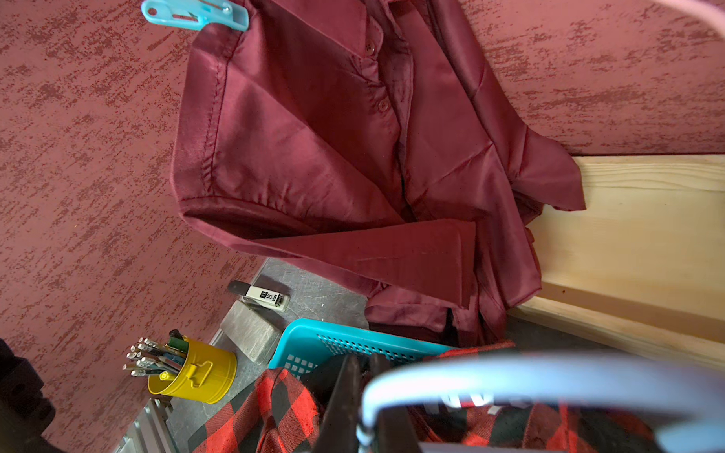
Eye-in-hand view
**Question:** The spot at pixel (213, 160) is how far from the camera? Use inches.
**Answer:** It's 6.3 inches away.

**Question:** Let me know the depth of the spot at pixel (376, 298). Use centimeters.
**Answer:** 32.5 centimeters.

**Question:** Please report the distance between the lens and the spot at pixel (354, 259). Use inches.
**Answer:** About 7.9 inches from the camera.

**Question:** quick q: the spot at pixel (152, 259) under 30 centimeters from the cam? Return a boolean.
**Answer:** false

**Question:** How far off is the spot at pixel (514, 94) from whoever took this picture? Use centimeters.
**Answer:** About 40.9 centimeters from the camera.

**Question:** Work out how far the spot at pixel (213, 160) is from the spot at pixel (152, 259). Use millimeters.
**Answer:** It's about 567 millimeters.

